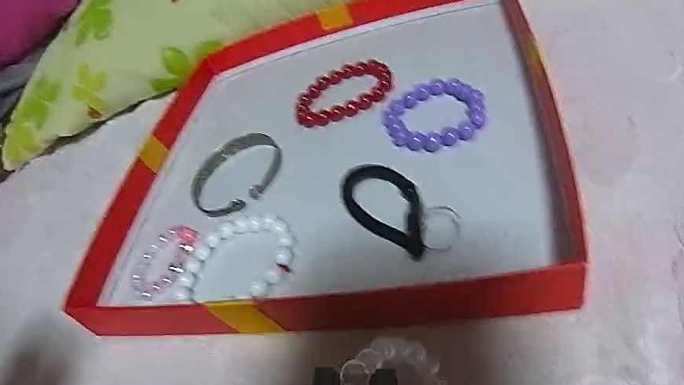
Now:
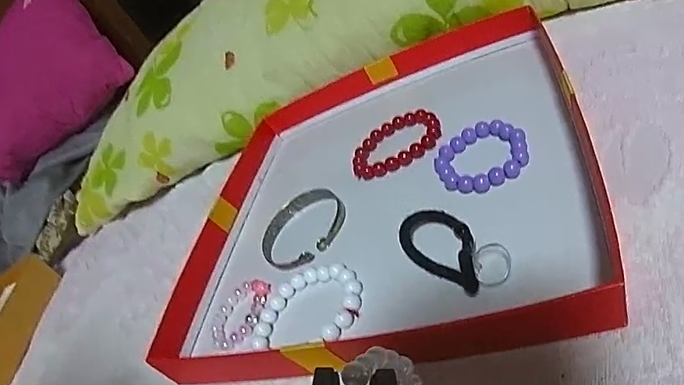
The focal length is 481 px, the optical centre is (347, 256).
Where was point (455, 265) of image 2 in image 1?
[398, 226]
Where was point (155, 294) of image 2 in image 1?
[77, 235]
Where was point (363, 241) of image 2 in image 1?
[301, 192]
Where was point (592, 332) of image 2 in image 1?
[543, 311]
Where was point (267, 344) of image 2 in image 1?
[191, 296]
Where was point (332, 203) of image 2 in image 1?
[269, 149]
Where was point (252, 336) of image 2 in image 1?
[175, 287]
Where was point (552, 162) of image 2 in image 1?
[511, 129]
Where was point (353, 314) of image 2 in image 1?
[285, 270]
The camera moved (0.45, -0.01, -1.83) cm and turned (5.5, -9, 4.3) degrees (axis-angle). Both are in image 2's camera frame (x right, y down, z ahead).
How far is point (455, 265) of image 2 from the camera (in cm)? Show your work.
Same point in image 1: (398, 226)
Lens distortion: small
With the camera's turn undone = (398, 226) rotated by (-5.5, 9, -4.3) degrees = (475, 265)
Shift in x = 475 - 455 = 20 px
Pixels from centre = 475 - 347 = 128 px
Depth = (focal length · move right - pixels from centre · move ahead) / shift = (481 · 0.45 - 128 · (-1.83)) / 20 = (216.45 - (-234.24)) / 20 = 450.69 / 20 = 22.5 cm
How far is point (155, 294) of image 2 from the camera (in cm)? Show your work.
Same point in image 1: (77, 235)
Lens distortion: too large to triangulate
Estimated depth ≈ 39.7 cm
